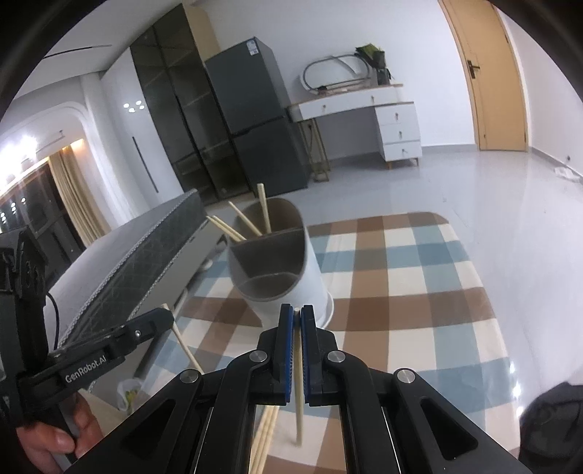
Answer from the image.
Work out how far the surface at (173,166) is from the camera's viewpoint. -> 6.4 feet
Which of the surface at (430,103) and the surface at (115,167) is at the greater distance from the camera? -> The surface at (115,167)
Which is at a greater distance from the camera, the surface at (346,148) or the surface at (316,311)? -> The surface at (346,148)
Please identify which of the surface at (470,135) and the surface at (382,381) is nearest the camera. -> The surface at (382,381)
Compute the norm of the vector from the surface at (470,135) to the surface at (346,148). -> 4.7 feet
Quick check: how far is the surface at (173,166) from the surface at (115,167)? -> 2.8 feet
